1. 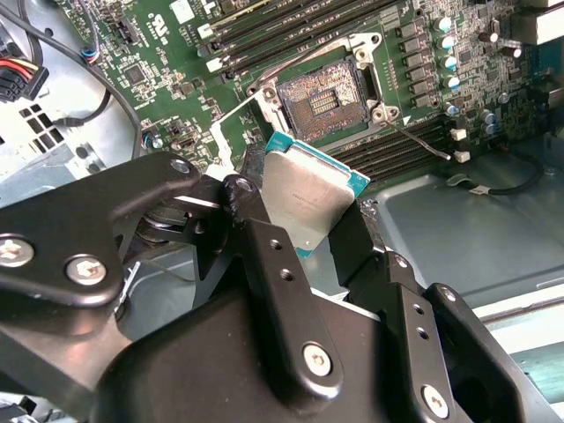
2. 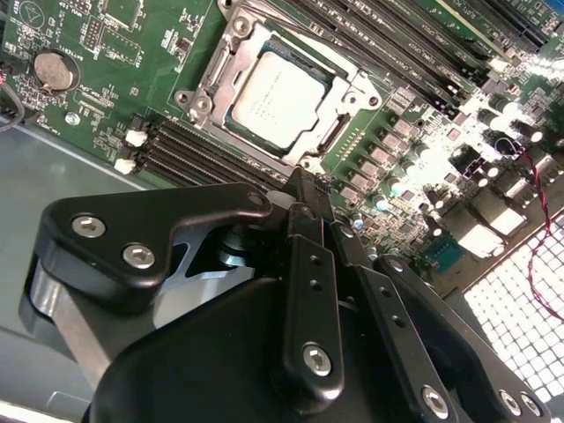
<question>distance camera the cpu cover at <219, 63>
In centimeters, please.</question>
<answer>approximately 18.5 centimeters</answer>
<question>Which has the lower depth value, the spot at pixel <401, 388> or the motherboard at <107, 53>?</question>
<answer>the spot at pixel <401, 388></answer>
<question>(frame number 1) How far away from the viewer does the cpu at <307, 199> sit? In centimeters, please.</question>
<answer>approximately 14.7 centimeters</answer>
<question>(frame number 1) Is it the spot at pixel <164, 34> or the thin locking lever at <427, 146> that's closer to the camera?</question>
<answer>the spot at pixel <164, 34></answer>
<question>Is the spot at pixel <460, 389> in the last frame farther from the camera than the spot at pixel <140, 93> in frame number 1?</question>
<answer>nope</answer>
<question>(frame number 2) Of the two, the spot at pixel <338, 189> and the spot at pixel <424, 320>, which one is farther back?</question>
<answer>the spot at pixel <338, 189></answer>
